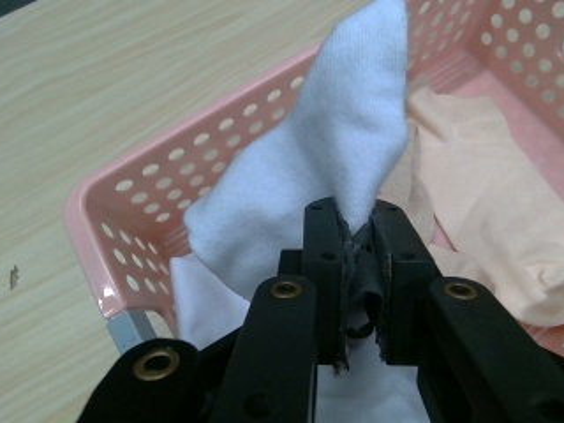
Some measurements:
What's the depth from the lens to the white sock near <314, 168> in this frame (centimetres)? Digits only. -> 12
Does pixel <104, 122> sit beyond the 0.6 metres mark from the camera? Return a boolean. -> False
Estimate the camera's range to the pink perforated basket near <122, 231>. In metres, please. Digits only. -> 0.21
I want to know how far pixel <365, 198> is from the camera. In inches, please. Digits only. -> 4
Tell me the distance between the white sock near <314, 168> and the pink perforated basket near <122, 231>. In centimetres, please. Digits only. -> 13
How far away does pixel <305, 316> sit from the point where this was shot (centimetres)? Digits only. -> 7
